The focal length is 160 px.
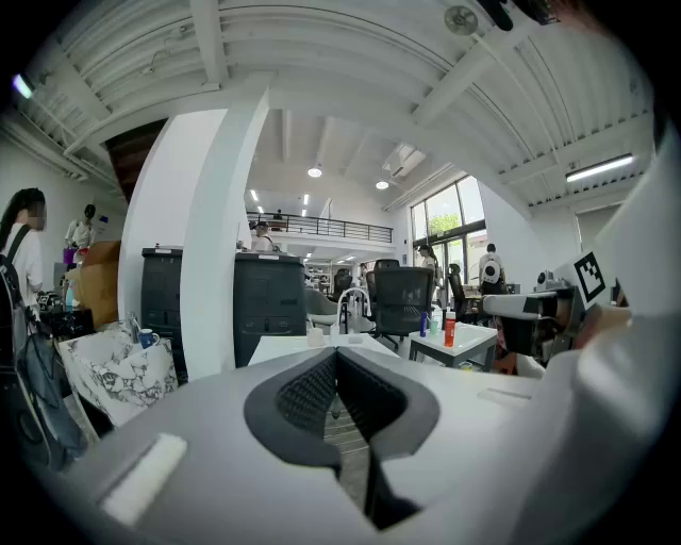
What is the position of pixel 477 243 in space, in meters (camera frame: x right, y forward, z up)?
(4.465, 4.147, 0.868)

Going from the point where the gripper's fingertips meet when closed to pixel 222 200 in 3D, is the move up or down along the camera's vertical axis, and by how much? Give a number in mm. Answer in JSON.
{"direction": "up", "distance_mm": 412}

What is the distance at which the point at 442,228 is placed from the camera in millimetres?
5448

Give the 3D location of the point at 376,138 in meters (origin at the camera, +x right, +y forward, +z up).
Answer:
(1.289, 4.392, 4.382)

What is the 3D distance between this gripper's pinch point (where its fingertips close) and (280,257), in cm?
97.6

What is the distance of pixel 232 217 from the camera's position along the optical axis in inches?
31.60

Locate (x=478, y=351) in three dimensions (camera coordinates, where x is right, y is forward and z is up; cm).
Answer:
(94.2, 80.1, -54.6)

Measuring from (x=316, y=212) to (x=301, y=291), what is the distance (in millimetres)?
6106

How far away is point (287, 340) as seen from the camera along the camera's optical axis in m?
0.91

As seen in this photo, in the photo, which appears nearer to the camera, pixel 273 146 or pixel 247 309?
pixel 247 309

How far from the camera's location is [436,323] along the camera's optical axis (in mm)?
1098

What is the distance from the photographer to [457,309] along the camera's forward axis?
6.185 ft

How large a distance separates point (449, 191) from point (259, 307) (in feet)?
22.65

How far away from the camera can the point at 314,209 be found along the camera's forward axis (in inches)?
257.67

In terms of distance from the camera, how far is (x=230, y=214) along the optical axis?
0.76 meters

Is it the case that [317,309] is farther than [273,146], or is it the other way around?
[273,146]

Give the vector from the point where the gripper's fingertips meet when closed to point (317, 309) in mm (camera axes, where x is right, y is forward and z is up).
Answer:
(-208, 1476, -340)

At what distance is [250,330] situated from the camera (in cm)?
95.5

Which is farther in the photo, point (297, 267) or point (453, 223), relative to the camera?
point (453, 223)

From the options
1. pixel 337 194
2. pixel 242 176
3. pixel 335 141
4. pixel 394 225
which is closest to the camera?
pixel 242 176

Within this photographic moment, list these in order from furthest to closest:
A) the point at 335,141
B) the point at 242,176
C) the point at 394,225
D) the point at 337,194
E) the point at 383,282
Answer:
the point at 394,225 → the point at 337,194 → the point at 335,141 → the point at 383,282 → the point at 242,176

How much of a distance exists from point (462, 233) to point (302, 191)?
610.2 centimetres

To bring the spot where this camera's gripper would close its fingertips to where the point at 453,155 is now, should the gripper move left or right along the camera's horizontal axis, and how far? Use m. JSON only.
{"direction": "right", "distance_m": 1.418}

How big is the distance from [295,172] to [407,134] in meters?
5.57

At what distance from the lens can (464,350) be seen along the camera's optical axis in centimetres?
74.6

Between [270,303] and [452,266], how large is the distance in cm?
224.0

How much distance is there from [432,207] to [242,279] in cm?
716.2
